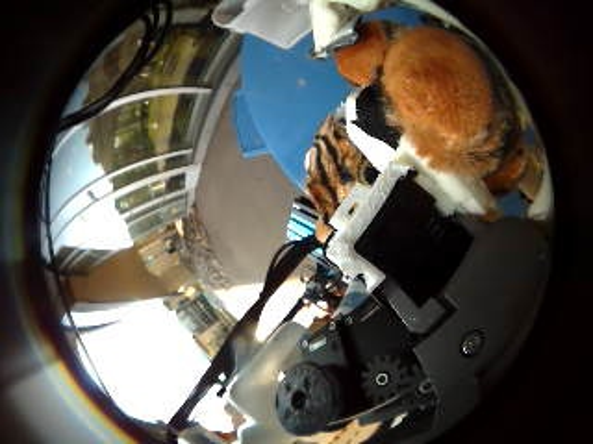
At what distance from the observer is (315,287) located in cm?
57.7

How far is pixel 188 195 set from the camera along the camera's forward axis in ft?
9.340

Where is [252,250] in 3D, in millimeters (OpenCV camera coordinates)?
(-690, 532, 2213)

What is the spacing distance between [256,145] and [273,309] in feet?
10.229

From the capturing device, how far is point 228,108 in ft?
4.321

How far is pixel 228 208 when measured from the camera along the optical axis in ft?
7.084

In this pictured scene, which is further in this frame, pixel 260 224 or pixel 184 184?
pixel 184 184

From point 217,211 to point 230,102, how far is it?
1.906m

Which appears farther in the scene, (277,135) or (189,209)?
(189,209)

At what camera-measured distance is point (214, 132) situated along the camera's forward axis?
1.650 metres

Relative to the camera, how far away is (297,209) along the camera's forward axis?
0.432 metres

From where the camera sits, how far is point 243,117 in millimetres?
741

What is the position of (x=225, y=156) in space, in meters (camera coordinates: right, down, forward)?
(-0.953, -0.843, 1.698)

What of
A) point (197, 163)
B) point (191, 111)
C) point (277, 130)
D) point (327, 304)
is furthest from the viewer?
point (197, 163)

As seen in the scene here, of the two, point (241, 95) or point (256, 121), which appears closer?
point (256, 121)

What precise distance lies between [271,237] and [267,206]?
0.434 m

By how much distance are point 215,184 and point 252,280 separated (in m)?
2.059

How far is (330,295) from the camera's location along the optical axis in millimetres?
578

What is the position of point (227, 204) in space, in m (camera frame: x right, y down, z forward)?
(-1.111, -0.224, 2.152)

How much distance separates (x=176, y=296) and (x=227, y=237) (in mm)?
5274

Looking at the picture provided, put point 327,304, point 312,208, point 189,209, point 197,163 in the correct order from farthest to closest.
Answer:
point 189,209 > point 197,163 > point 327,304 > point 312,208

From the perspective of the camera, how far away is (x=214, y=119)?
1453 millimetres

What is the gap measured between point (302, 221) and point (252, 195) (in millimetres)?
1358
